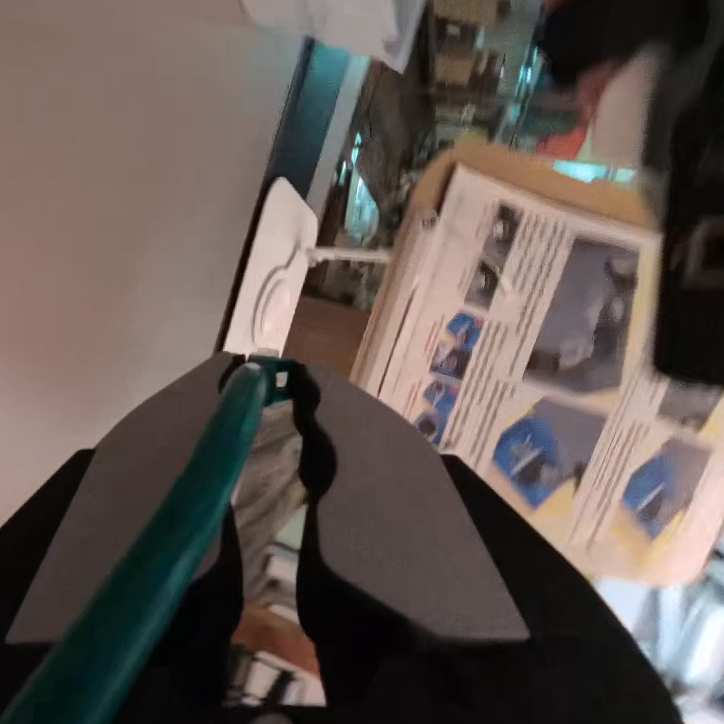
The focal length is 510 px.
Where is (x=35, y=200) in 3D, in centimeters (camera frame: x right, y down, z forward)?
(-14.4, -7.1, 20.6)

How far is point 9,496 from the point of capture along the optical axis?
0.234 metres

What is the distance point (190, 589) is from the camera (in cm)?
6.3

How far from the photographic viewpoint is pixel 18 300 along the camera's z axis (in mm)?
210

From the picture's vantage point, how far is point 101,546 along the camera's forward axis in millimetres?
69

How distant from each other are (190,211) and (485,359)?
25.8 centimetres

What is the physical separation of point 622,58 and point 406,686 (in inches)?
6.93

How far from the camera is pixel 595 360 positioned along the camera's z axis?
0.455m

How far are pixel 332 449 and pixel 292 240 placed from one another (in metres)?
0.452

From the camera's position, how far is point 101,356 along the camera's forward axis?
279mm

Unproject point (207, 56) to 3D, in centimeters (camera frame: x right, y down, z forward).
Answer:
(-9.5, -18.0, 30.1)

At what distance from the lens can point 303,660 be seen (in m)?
2.763

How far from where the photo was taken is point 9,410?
0.220 meters

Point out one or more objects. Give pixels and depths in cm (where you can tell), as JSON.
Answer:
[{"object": "green cord", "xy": [131, 562]}, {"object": "printed poster", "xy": [543, 379], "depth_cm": 44.8}, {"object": "switch", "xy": [713, 209], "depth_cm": 16.5}]
